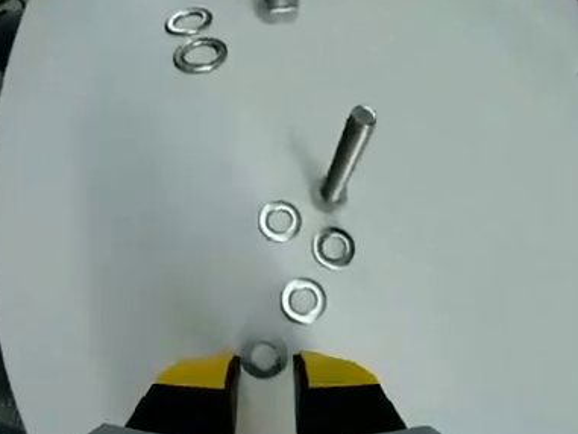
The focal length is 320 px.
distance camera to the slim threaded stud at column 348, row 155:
4.4 inches
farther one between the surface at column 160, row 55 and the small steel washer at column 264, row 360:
the surface at column 160, row 55
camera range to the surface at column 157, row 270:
5.2 inches
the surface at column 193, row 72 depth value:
7.0 inches
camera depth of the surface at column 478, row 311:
5.4 inches
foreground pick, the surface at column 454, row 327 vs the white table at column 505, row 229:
the surface at column 454, row 327
